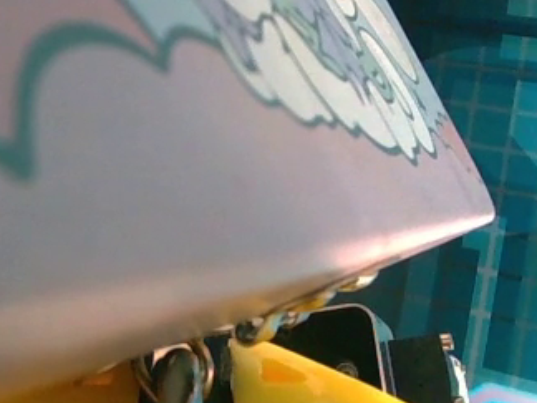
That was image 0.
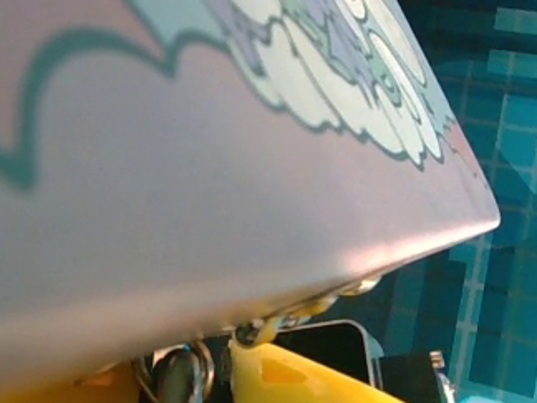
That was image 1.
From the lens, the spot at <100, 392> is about 2.9 inches away.
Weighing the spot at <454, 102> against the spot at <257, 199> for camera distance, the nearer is the spot at <257, 199>.
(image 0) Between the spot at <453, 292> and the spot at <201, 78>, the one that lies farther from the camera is the spot at <453, 292>.
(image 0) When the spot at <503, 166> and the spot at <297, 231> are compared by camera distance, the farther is the spot at <503, 166>.
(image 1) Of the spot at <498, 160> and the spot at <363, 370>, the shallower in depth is the spot at <363, 370>.
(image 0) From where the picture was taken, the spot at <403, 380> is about 8.3 inches away.
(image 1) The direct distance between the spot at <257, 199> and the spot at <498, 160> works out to 23.6 inches.
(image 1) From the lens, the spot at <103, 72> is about 2.4 inches away.
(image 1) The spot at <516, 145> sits 25.0 inches from the camera.
